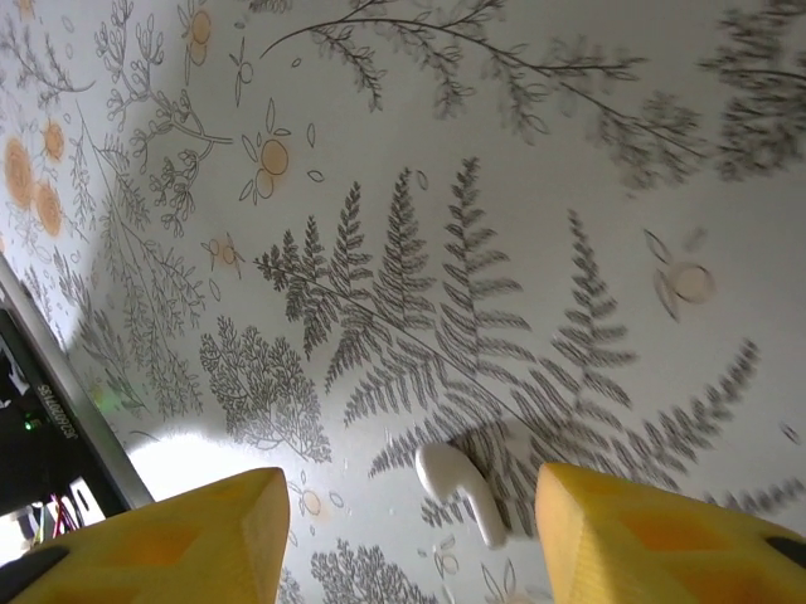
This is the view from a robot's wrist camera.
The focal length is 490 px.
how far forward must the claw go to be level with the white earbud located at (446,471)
Only counting the approach direction, the white earbud located at (446,471) is forward of the fingertip plane by 30mm.

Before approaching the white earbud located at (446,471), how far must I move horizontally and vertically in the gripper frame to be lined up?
In the gripper frame, pointing the fingers straight at the white earbud located at (446,471) calls for a shift of 10mm right and 25mm down.

